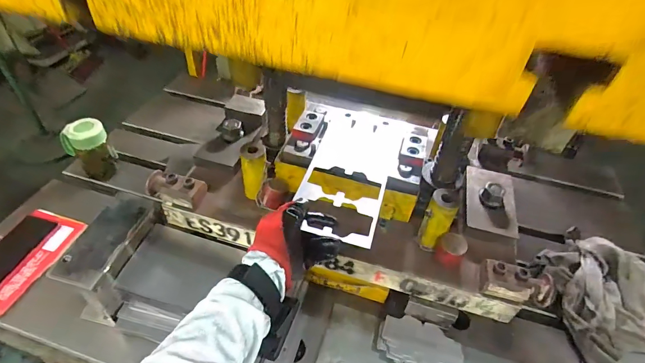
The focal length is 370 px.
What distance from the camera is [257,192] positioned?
60.4 cm

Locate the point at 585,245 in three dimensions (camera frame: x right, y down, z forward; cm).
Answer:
(49.4, 12.0, 69.1)

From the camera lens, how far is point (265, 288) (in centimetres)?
39.2

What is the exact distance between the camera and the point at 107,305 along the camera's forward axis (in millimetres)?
554

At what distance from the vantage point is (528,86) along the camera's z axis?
0.632ft

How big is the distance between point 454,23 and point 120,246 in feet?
1.795

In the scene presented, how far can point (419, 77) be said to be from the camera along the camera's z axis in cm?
20.6

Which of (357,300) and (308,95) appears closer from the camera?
(357,300)

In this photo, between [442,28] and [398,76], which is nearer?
[442,28]

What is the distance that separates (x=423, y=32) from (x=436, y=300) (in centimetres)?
46.8

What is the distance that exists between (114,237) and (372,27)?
0.524m

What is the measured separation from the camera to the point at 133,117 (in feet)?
3.376

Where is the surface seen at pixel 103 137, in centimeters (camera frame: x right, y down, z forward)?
(-46.5, -9.4, 78.0)

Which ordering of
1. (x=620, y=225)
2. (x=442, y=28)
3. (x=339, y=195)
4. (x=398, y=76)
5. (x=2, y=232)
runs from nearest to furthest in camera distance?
(x=442, y=28)
(x=398, y=76)
(x=339, y=195)
(x=2, y=232)
(x=620, y=225)

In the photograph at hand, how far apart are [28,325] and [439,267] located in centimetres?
68.7

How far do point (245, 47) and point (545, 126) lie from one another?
3.249 ft

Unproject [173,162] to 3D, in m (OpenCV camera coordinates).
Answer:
(-0.339, -0.043, 0.838)

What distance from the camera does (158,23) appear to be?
23.4cm

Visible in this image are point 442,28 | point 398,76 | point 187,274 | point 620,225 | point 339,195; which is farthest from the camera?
point 620,225

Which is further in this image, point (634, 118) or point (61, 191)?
point (61, 191)

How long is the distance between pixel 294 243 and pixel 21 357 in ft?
4.293

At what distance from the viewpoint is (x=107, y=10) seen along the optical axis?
0.788 feet

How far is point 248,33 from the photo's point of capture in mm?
220
